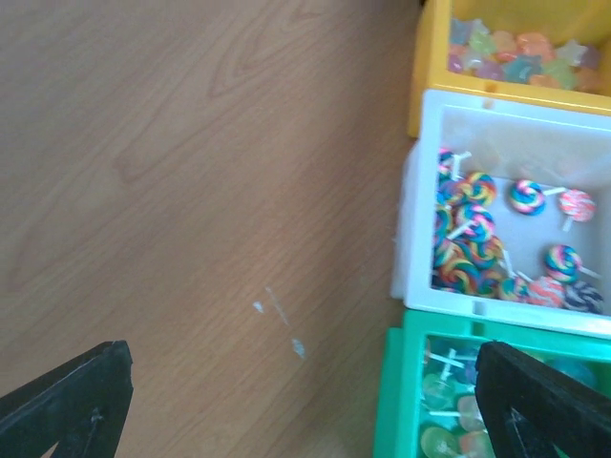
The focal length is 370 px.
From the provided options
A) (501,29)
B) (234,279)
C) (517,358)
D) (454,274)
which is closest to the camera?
(517,358)

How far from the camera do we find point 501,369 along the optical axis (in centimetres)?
8.2

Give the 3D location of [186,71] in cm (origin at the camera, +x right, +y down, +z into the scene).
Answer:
(-9.1, -12.6, 29.2)

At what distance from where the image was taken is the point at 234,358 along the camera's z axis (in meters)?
0.246

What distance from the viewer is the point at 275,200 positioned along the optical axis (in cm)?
27.0

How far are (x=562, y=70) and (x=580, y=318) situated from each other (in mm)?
212

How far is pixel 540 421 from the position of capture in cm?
7.0

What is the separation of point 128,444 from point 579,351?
260 millimetres

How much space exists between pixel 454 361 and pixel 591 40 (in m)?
0.271

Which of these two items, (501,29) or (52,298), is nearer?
(52,298)

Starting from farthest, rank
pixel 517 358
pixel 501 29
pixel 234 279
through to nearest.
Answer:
1. pixel 501 29
2. pixel 234 279
3. pixel 517 358

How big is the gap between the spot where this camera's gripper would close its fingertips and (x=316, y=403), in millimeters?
165

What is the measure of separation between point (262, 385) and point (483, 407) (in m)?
0.176

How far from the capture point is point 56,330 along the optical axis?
0.247 meters

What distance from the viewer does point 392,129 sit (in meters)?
0.284

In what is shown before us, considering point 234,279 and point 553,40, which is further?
point 553,40

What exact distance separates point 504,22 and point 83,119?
0.332 m

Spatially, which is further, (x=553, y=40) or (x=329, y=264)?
(x=553, y=40)

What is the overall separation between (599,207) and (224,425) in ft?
0.987

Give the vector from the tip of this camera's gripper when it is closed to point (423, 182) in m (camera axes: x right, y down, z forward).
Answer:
(0.063, -0.060, 0.099)

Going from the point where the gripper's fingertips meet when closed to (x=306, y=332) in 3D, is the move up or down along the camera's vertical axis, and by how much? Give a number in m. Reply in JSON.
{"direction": "down", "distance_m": 0.034}

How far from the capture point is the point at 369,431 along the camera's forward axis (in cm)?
23.7

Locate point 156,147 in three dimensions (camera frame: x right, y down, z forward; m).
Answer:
(-0.109, -0.062, 0.278)

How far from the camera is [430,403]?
0.228m

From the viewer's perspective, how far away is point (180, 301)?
0.253m

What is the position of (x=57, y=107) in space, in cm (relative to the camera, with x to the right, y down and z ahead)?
(-18.7, -9.5, 28.3)

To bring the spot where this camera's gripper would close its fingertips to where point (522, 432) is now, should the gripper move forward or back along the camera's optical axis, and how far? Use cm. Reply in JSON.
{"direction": "back", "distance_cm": 1.7}
